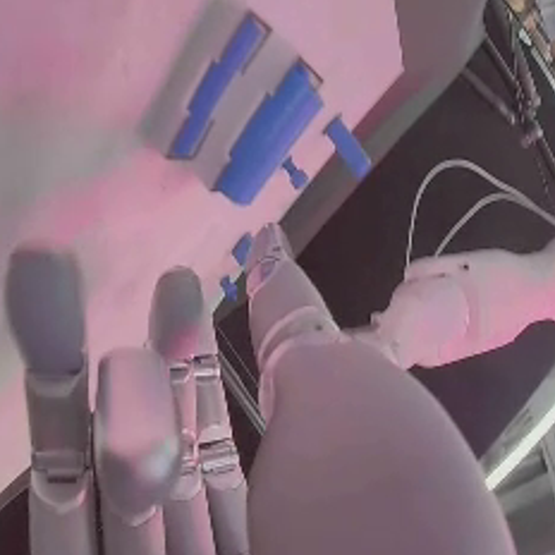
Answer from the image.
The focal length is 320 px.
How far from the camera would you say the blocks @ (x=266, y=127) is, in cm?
Depth: 14.7 cm.
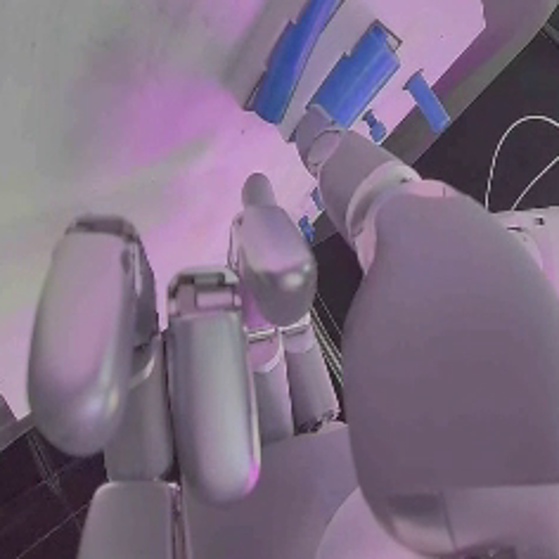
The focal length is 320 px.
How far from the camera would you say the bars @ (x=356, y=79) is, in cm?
Depth: 13.0 cm.
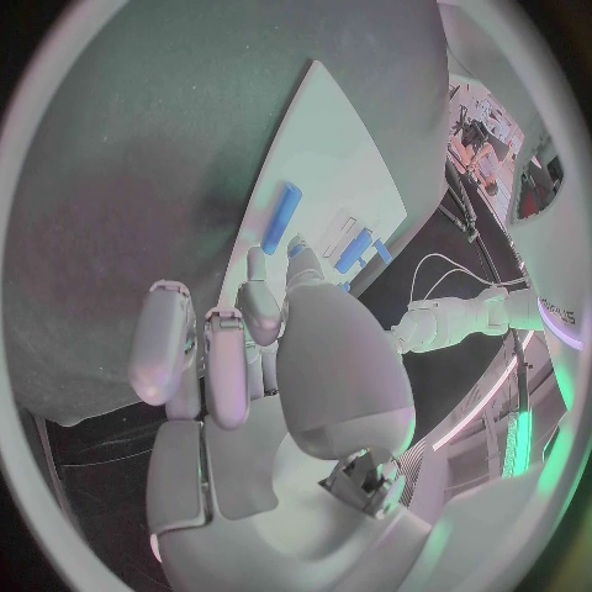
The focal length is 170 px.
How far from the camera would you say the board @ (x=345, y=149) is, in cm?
Depth: 11.7 cm.
